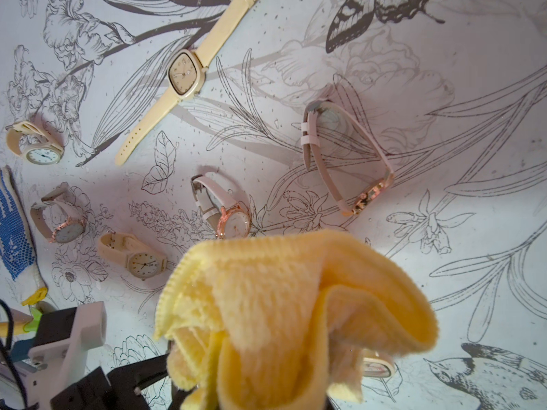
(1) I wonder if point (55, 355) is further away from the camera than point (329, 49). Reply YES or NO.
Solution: YES
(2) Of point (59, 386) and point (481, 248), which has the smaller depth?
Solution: point (481, 248)
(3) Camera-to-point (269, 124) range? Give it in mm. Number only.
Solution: 181
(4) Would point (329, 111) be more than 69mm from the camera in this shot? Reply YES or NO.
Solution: YES
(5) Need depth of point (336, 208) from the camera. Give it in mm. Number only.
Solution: 171
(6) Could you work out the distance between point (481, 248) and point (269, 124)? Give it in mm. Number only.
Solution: 160
